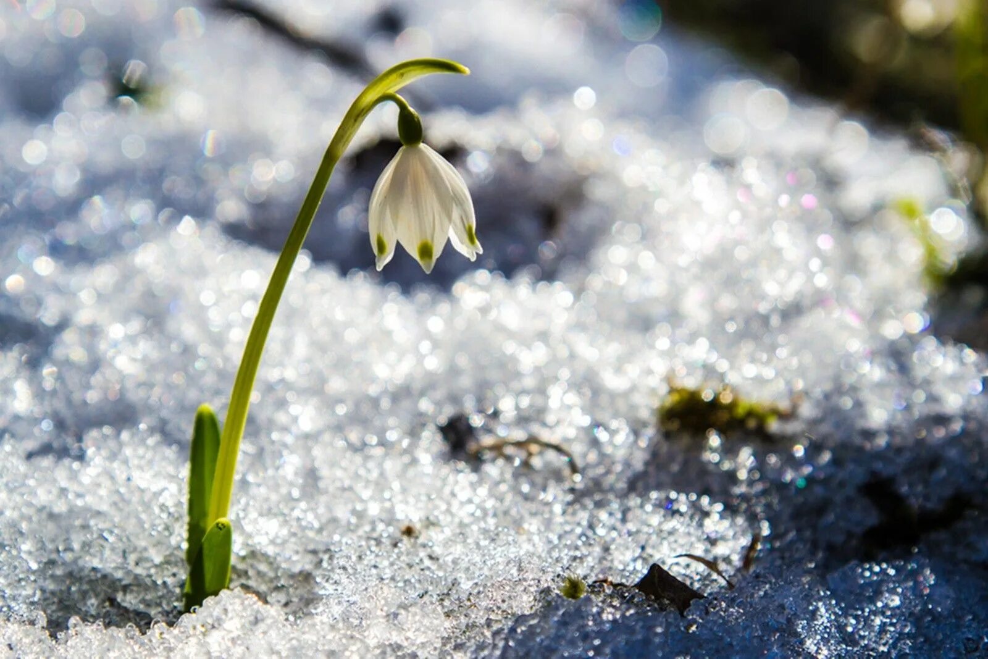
How long is the white petal at pixel (383, 217) from one end to the other? approximately 2.0 centimetres
How long is the curved green stem at pixel (289, 260) from one end to the other? approximately 8.4 centimetres
How long is the green sprout in snow at pixel (393, 220) from one end to the other? approximately 10.1 centimetres
How long is the drooping flower head at pixel (421, 202) from one end to the other? approximately 2.9 centimetres
How long is the green moss clump at pixel (716, 412) from one end to the other? approximately 3.0 centimetres
